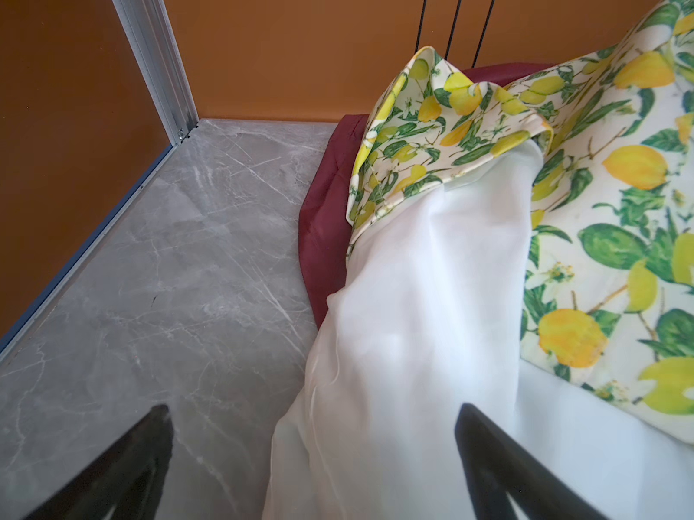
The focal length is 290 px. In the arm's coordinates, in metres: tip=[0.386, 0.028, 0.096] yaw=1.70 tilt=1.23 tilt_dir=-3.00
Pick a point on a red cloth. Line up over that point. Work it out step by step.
Red cloth: pixel (323, 226)
Spot straight below the gripper: (318, 472)
Error right in the image ≈ 0.008 m
Error up in the image ≈ 0.152 m
Image right, in the arm's axes = (cos(yaw), sin(yaw)) = (cos(1.70), sin(1.70)) = (-0.129, 0.992)
Image up, in the arm's axes = (-sin(yaw), cos(yaw)) = (-0.992, -0.129)
Move = error right · image right + error up · image up = 0.008 · (-0.129, 0.992) + 0.152 · (-0.992, -0.129) = (-0.152, -0.012) m
Goal = tip + move = (0.386, 0.028) + (-0.152, -0.012) = (0.234, 0.016) m
Length of the move = √((-0.152)² + (-0.012)²) = 0.152 m
Lined up before the move (within 0.02 m)? 0.152 ≥ 0.02, so no
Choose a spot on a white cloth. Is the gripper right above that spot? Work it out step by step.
White cloth: pixel (416, 347)
Spot straight below the gripper: (318, 472)
Error right in the image ≈ 0.052 m
Error up in the image ≈ 0.043 m
Image right, in the arm's axes = (cos(yaw), sin(yaw)) = (cos(1.70), sin(1.70)) = (-0.129, 0.992)
Image up, in the arm's axes = (-sin(yaw), cos(yaw)) = (-0.992, -0.129)
Move = error right · image right + error up · image up = 0.052 · (-0.129, 0.992) + 0.043 · (-0.992, -0.129) = (-0.049, 0.046) m
Goal = tip + move = (0.386, 0.028) + (-0.049, 0.046) = (0.337, 0.074) m
Length of the move = √((-0.049)² + 0.046²) = 0.067 m
Lined up (within 0.02 m)? 0.067 ≥ 0.02, so no
